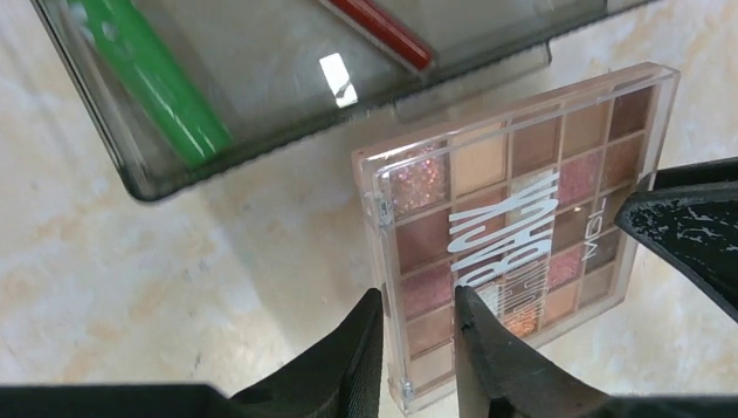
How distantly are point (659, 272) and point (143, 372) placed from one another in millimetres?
280

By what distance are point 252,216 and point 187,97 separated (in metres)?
0.05

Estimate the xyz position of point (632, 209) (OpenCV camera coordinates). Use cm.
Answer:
(8.8, 0.0, 16.0)

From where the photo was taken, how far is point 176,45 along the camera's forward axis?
0.642 feet

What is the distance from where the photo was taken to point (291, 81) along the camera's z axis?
210mm

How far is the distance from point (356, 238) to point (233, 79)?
81 millimetres

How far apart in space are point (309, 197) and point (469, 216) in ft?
0.30

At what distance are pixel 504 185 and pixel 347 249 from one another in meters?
0.10

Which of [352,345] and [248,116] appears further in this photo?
[248,116]

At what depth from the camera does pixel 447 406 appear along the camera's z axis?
0.821 feet

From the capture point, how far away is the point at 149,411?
0.03m

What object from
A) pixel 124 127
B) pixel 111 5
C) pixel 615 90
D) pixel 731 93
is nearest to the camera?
pixel 615 90

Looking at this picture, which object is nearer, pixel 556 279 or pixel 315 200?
pixel 556 279

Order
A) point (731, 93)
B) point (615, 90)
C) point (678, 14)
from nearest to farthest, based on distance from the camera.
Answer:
1. point (615, 90)
2. point (678, 14)
3. point (731, 93)

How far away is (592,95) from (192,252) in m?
0.15

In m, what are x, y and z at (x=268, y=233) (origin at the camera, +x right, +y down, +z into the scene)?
(-0.041, 0.010, 0.213)

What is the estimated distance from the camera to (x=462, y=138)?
0.428ft

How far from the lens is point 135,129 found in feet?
0.64

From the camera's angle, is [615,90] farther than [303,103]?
No

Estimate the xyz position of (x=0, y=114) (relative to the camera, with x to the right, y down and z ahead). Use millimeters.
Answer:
(-121, -31, 181)

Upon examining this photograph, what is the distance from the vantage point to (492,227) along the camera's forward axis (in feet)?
0.49

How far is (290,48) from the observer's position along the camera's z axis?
0.685ft

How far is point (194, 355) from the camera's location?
20.8 cm
